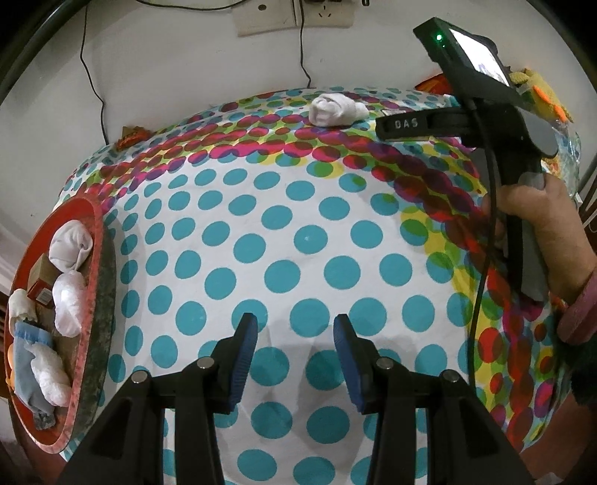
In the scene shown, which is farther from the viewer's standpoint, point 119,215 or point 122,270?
point 119,215

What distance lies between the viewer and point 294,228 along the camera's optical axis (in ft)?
0.560

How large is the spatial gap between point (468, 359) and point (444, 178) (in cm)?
16.8

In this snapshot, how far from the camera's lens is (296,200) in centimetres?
18.4

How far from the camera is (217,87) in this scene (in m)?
0.273

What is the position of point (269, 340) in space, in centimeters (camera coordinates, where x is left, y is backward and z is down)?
(1.5, -13.3, 5.0)

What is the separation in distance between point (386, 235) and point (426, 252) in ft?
0.109

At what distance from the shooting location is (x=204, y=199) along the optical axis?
0.197 meters

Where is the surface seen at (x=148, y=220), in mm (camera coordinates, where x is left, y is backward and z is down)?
(146, -195, -37)

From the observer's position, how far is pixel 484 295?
0.126m

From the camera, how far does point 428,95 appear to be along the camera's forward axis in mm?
283

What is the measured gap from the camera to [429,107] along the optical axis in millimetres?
259

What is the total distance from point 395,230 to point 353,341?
0.339ft

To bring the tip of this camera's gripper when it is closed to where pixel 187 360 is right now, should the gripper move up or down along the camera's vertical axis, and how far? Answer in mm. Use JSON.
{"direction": "down", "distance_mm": 34}

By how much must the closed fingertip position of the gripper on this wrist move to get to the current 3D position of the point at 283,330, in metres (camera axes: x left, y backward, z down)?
(0.006, -0.005, 0.010)

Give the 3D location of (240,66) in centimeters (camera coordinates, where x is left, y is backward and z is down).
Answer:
(8.1, -24.9, -28.9)

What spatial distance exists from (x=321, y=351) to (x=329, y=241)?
76 millimetres

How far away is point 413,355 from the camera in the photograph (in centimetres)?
11.8

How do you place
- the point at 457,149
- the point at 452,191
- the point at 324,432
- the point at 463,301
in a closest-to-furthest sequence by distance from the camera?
the point at 324,432 → the point at 463,301 → the point at 452,191 → the point at 457,149

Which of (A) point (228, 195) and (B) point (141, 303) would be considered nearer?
(B) point (141, 303)

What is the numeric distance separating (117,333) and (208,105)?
1.149ft

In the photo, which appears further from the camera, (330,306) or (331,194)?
(331,194)

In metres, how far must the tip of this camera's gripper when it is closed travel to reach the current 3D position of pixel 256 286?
0.036

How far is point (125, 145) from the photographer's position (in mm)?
286

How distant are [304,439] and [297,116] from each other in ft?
1.064

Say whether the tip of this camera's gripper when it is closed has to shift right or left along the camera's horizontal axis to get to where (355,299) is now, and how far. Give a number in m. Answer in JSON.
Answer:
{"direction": "right", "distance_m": 0.039}

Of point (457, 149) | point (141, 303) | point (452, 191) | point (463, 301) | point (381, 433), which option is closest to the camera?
point (381, 433)
